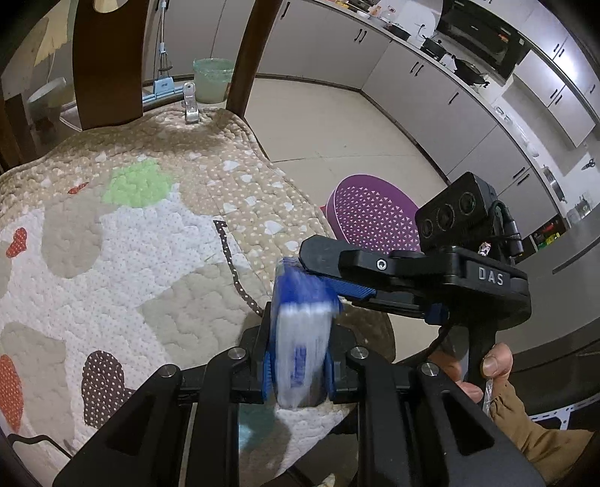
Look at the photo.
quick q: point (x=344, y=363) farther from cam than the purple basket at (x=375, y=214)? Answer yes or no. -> No
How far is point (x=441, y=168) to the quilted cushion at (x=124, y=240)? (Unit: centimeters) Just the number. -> 207.7
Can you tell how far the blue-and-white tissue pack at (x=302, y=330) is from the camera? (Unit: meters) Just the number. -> 0.084
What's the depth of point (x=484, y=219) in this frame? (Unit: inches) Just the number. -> 4.7
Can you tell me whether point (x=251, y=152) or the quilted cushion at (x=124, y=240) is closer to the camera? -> quilted cushion at (x=124, y=240)
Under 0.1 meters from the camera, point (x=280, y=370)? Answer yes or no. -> Yes
